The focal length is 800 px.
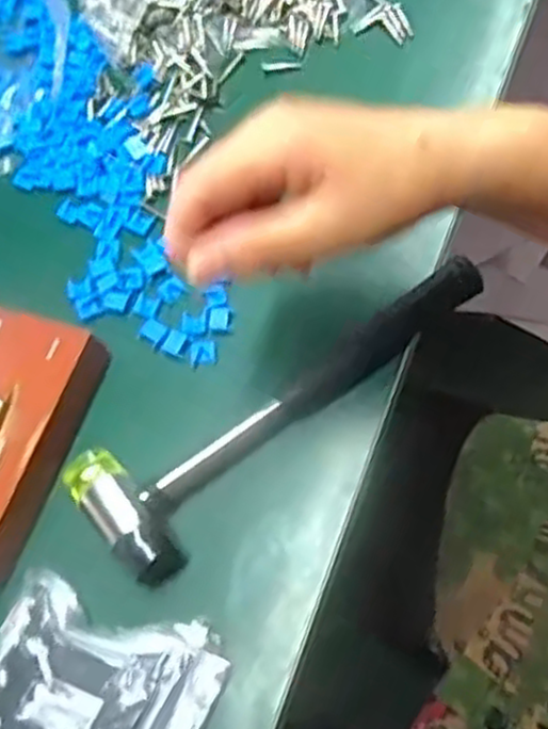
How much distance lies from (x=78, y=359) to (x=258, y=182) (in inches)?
6.67

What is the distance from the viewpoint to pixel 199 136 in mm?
525

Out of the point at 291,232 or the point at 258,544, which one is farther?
the point at 258,544

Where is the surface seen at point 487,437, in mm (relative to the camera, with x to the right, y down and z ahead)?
(157, 53, 567)

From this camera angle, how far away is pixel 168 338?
18.45 inches

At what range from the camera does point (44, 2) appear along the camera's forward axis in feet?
1.916

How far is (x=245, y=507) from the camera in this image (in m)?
0.428

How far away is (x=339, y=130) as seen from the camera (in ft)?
1.098

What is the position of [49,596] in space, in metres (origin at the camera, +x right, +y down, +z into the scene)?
(-0.108, 0.115, 0.410)

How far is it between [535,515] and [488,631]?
8.3cm

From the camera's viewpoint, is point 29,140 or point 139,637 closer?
point 139,637

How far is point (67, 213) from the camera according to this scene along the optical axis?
520mm

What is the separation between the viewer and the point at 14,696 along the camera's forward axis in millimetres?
395

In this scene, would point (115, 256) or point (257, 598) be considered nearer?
point (257, 598)

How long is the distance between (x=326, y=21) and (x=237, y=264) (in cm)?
27.7

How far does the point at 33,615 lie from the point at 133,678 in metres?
0.062

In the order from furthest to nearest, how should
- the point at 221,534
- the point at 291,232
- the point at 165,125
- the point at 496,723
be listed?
1. the point at 165,125
2. the point at 496,723
3. the point at 221,534
4. the point at 291,232

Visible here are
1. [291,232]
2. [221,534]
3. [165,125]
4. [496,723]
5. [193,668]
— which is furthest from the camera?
[165,125]

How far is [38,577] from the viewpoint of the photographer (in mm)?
415

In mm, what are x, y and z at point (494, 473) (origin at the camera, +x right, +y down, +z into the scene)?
(154, 76, 542)

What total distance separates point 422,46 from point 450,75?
0.094 ft

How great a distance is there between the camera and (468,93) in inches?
20.10

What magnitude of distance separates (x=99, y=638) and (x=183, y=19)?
1.328 feet
